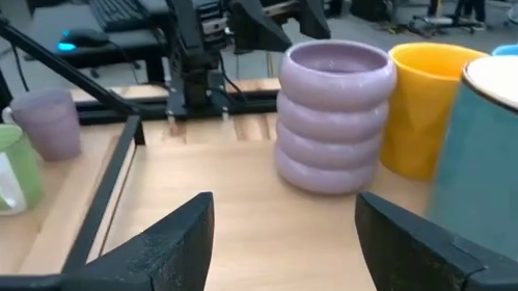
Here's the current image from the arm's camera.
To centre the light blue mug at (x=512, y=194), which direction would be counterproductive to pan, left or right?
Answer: left
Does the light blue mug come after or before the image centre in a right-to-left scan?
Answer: before
